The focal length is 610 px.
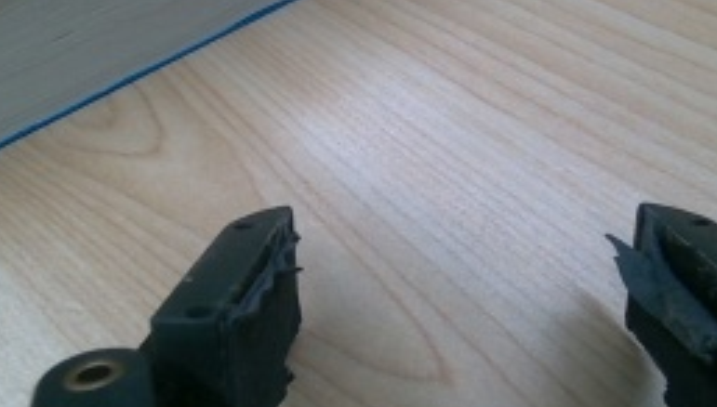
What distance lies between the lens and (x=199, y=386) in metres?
0.067

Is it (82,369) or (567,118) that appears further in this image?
(567,118)

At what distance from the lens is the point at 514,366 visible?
0.339ft

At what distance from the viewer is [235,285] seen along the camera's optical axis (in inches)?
2.88

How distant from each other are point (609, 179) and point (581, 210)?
1.0 cm

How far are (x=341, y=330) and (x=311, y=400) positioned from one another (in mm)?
13

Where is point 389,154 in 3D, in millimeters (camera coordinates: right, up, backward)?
(7, 10, -128)

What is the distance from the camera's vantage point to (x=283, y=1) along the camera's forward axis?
151mm

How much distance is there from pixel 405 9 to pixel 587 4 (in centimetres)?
4.6

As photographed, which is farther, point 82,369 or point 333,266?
point 333,266

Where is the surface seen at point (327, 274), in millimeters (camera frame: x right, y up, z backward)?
(-5, -13, -115)

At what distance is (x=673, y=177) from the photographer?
4.75 inches

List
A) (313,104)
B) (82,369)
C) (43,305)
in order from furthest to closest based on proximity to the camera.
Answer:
(313,104) > (43,305) > (82,369)

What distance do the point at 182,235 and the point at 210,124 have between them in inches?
1.08

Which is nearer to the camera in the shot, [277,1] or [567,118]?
[567,118]

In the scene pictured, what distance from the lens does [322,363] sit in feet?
0.348

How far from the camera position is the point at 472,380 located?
103mm

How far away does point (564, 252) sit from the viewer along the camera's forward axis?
0.114 metres

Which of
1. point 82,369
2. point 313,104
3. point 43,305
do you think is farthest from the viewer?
point 313,104

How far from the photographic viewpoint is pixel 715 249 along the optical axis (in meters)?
0.073

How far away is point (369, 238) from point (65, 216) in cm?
6.0

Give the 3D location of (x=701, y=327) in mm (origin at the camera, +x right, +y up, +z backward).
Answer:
(41, -15, -69)

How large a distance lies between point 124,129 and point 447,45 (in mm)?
75
